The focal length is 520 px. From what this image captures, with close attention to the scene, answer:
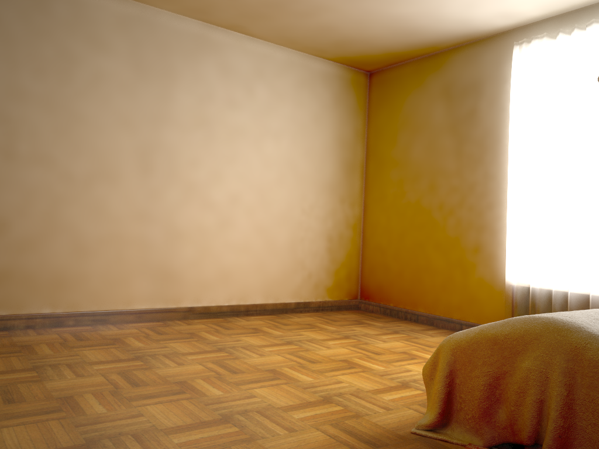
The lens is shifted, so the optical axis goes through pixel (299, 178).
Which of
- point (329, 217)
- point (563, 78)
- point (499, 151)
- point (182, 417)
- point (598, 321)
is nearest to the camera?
point (598, 321)

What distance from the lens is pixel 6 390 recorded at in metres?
2.24

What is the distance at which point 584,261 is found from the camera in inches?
136

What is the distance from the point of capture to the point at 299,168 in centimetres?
491

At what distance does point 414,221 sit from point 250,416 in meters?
3.03

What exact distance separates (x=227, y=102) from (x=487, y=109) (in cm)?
219

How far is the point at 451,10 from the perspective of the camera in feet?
12.8

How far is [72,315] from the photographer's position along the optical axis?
3.65 m

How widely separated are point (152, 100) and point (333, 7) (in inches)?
62.6

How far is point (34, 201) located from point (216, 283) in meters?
1.55

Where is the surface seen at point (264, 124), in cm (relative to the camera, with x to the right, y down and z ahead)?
(-32, -48, 470)

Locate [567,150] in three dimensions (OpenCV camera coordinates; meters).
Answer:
(1.88, -0.19, 3.63)

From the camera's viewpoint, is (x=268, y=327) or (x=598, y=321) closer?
(x=598, y=321)

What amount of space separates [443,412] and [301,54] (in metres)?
3.69

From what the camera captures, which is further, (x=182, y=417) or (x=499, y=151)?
(x=499, y=151)

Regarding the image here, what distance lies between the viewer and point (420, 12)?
13.0ft

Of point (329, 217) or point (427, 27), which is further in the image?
point (329, 217)

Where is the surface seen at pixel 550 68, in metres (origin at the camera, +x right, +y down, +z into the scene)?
(1.85, -0.81, 3.80)

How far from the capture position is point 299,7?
3.99 m

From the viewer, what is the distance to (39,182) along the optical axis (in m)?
3.58

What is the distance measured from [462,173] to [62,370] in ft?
10.9

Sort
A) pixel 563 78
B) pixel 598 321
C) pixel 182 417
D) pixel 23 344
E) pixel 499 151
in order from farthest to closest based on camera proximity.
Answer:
pixel 499 151 → pixel 563 78 → pixel 23 344 → pixel 182 417 → pixel 598 321

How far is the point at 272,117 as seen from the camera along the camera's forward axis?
4750 mm
